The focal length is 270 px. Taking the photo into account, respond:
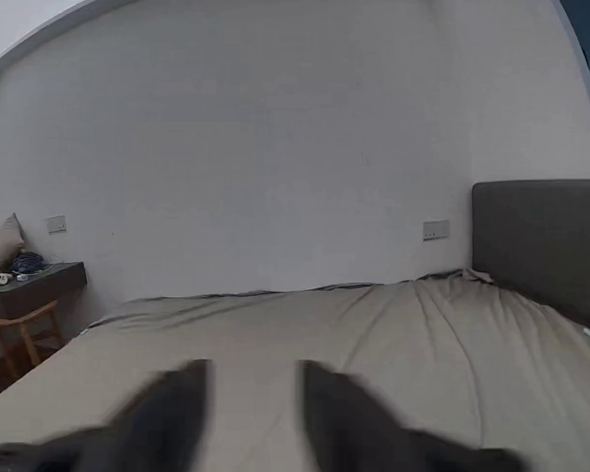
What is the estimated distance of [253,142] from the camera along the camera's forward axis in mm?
1273

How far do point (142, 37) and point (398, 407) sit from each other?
1973 mm

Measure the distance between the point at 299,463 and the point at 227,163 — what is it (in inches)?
48.20

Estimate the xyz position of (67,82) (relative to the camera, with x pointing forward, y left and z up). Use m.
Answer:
(1.115, 1.363, 0.995)

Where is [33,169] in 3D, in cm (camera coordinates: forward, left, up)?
(116.6, 164.8, 45.5)

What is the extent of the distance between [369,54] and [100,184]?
5.326ft

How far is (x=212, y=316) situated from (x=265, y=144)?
837mm

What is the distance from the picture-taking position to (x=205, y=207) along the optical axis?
4.255ft

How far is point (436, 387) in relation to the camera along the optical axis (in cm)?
55.7

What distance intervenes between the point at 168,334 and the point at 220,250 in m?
0.518

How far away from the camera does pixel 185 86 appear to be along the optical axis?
1.206 metres

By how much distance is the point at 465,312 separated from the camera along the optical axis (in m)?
0.934

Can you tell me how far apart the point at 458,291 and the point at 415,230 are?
0.392 m

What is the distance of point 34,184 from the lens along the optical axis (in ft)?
3.874

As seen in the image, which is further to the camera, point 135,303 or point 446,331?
point 135,303

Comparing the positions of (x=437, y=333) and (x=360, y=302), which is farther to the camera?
(x=360, y=302)

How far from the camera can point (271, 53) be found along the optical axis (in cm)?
121.5

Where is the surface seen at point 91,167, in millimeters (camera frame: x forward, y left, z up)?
(1214, 1121, 405)

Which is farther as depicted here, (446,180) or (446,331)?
(446,180)

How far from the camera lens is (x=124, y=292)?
1.320 meters

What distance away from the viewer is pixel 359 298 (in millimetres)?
1215
